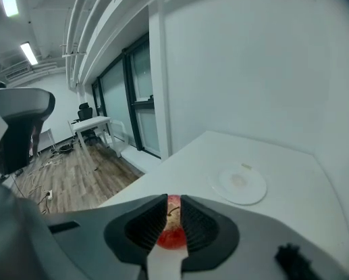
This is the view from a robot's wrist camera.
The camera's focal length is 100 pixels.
Prompt: The plate at 239,184 — depth?
A: 22.2 centimetres B: 15.5 centimetres
Response: A

Prompt: How far away from the viewer does the spot at 100,85 sit?
A: 103.5 centimetres B: 1068.9 centimetres C: 490.9 centimetres D: 225.4 centimetres
Response: D

Prompt: Distance from camera: which is greater, the spot at 85,178 or the spot at 149,67?
A: the spot at 85,178 B: the spot at 149,67
Response: A

Prompt: Tell me the distance from the viewpoint to the spot at 229,195.
A: 19.9 centimetres B: 70.6 centimetres C: 37.4 centimetres
Response: A

Prompt: What's the camera depth reading for the spot at 154,177?
A: 28.1 centimetres B: 16.1 centimetres
Response: A

Prompt: What's the length of the vector from the plate at 239,184 to the spot at 149,67?
A: 141.1 centimetres B: 97.7 centimetres
Response: A

Prompt: I need the actual distance from the spot at 100,85 to the spot at 229,195, not the on-screen one.
A: 1192.3 centimetres B: 340.0 centimetres C: 784.8 centimetres D: 516.6 centimetres
Response: B

